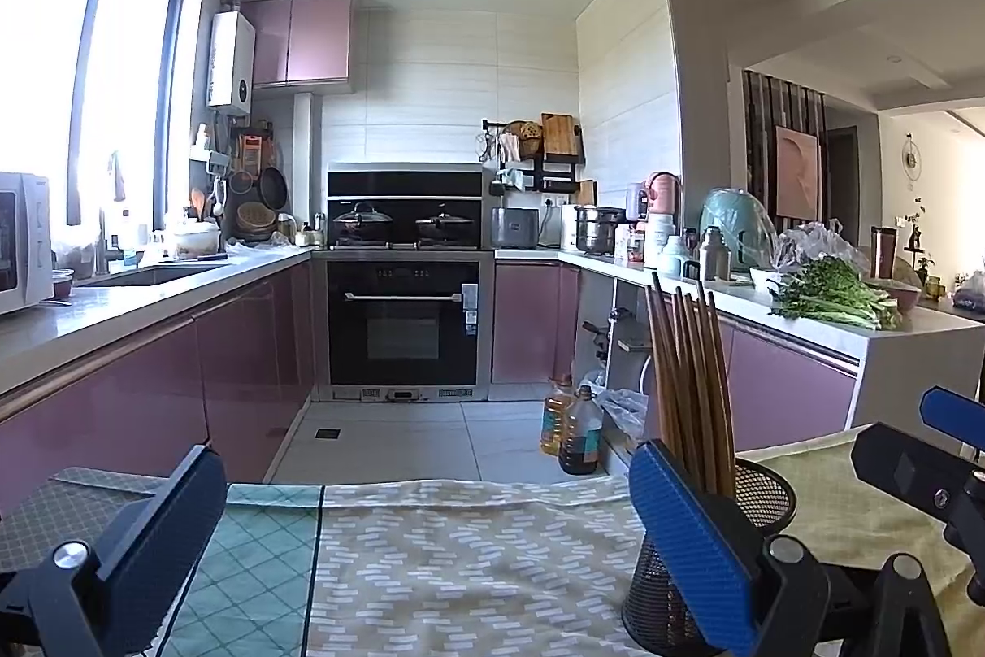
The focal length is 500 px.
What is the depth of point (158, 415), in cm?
84.6
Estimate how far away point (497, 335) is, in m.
2.466
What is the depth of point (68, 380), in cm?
56.0
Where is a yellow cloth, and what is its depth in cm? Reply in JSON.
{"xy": [827, 523], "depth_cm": 28.4}
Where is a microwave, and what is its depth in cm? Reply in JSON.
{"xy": [10, 280], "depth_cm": 61.8}
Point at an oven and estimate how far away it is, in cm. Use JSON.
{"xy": [403, 317], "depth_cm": 243.6}
